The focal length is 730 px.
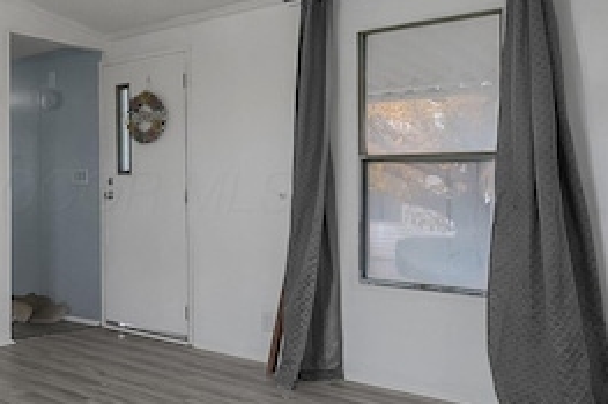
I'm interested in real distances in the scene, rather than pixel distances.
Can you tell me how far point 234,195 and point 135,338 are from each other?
1.37 m

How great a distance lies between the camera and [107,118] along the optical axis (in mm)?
5499

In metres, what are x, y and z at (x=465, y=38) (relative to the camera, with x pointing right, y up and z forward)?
(0.78, 0.83, 3.97)

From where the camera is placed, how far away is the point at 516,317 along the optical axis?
3621 millimetres

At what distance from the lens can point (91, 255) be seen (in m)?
5.71

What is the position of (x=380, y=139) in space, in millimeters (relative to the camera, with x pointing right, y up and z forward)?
(386, 344, 4218)

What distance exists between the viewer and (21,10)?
4.87 meters

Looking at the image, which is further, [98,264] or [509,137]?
[98,264]

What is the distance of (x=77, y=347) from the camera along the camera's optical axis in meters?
4.87

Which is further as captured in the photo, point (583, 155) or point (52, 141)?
point (52, 141)

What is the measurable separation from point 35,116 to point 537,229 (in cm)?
433

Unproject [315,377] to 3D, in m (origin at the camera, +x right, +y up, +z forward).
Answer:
(0.04, -1.00, 4.32)

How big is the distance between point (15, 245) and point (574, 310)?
4631mm

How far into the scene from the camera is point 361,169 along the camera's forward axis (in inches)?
168

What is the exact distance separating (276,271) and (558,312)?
1.70 m

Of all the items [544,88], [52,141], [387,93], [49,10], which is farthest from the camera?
[52,141]

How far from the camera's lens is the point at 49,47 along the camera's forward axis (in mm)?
5688

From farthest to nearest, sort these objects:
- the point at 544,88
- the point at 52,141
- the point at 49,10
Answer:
the point at 52,141 > the point at 49,10 > the point at 544,88

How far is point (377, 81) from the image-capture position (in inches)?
167

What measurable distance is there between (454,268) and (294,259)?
86cm

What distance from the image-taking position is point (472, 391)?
3954 mm

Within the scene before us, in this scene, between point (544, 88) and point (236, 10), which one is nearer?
point (544, 88)

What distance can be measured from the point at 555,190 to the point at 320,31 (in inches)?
61.2
